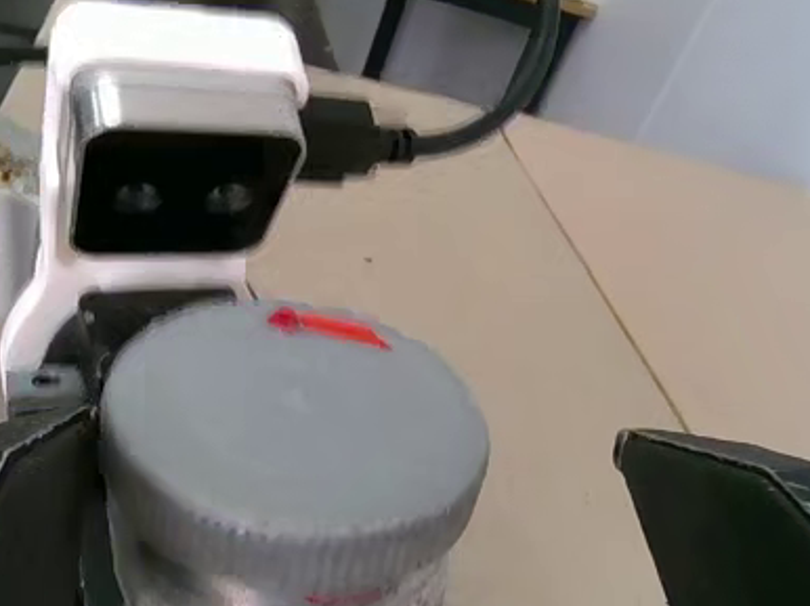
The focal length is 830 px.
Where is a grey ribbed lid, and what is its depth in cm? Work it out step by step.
Location: (286, 458)
Edge pixels: (103, 432), (486, 461)
Span in the image = √((486 - 103)² + (461 - 432)²) = 384 px
True span ≈ 4.5 cm
Depth = focal length · true span / span in the image = 830 · 4.5 / 384 = 9.7 cm
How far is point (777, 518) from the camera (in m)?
0.073
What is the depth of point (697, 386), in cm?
49.1
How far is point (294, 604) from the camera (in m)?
0.091
